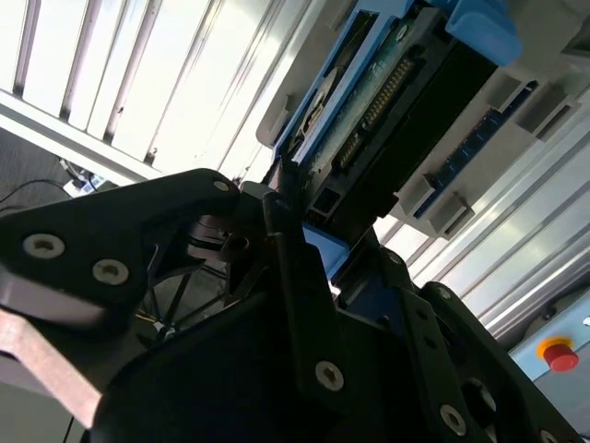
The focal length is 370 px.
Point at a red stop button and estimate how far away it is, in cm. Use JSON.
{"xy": [560, 357], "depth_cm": 37.3}
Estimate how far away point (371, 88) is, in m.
0.12
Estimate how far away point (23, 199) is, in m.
1.34
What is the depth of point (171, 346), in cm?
6.4
